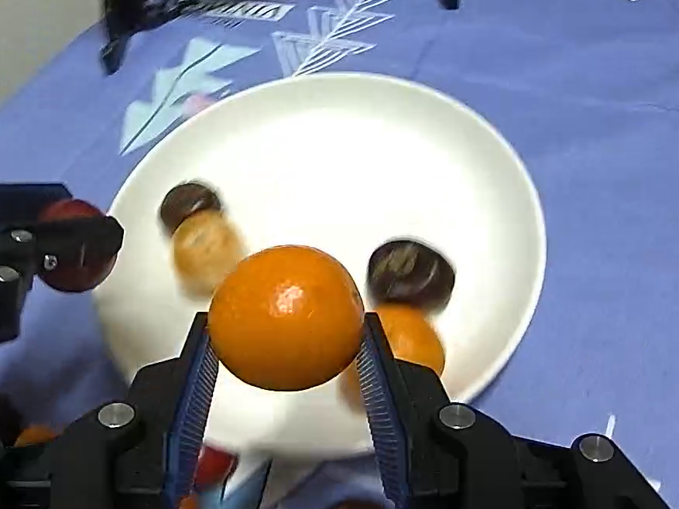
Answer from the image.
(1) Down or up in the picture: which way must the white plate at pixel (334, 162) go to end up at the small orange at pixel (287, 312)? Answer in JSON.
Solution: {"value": "down"}
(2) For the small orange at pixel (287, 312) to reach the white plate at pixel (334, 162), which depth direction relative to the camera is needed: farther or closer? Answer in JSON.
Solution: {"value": "farther"}
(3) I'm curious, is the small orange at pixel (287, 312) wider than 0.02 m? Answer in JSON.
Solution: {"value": true}
